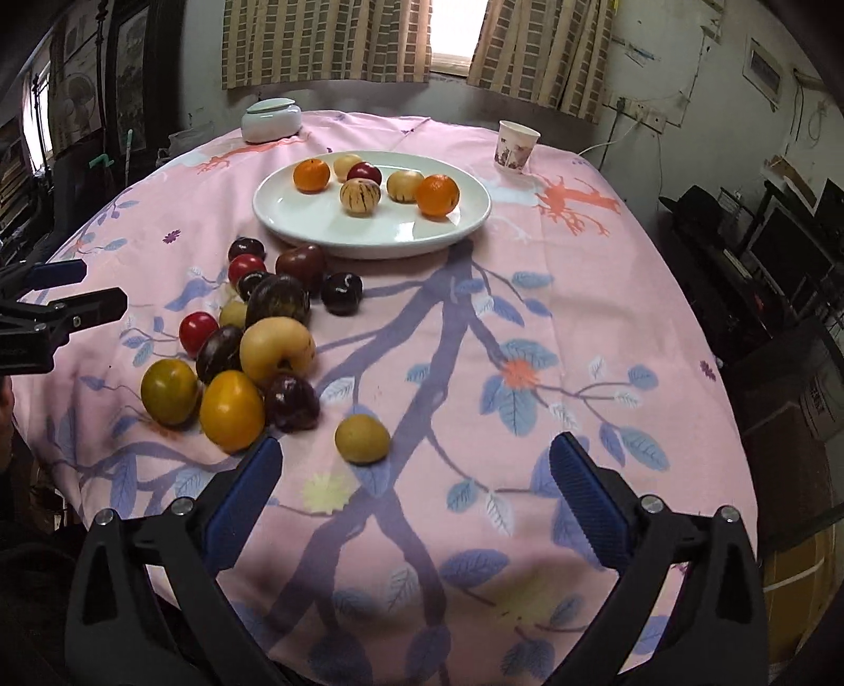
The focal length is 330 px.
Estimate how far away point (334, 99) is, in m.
1.015
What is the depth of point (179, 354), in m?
0.187
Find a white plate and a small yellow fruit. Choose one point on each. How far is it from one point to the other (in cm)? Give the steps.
White plate: pixel (396, 229), depth ≈ 30.4 cm
Small yellow fruit: pixel (362, 439), depth ≈ 15.3 cm
Difference across the image ≈ 15.9 cm
Depth difference = 30.4 - 15.3 = 15.1 cm
Straight-line distance = √(difference across the image² + depth difference²) = √(15.9² + 15.1²) = 21.9 cm
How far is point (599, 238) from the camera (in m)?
0.344
